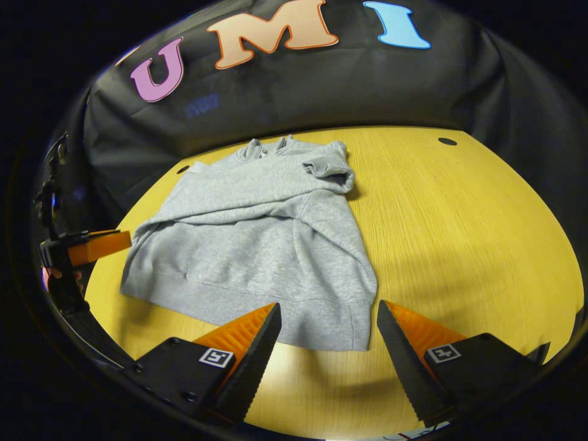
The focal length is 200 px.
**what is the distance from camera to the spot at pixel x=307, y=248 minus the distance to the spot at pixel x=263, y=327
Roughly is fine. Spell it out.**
one hundred nineteen millimetres

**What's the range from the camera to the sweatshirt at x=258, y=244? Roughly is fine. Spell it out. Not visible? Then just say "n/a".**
two hundred fifty-three millimetres

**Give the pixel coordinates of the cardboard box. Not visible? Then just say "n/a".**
n/a

